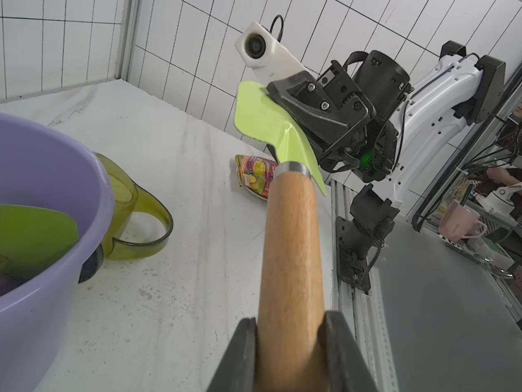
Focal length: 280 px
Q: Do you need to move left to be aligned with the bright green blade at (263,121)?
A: Yes
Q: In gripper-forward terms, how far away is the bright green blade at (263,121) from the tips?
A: Approximately 13 cm
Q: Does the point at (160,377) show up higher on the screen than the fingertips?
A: No
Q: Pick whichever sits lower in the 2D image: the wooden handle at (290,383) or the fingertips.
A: The wooden handle at (290,383)
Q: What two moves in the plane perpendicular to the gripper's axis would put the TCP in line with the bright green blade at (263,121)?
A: Left by 1 cm, up by 3 cm
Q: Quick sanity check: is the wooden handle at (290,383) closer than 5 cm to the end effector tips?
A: Yes
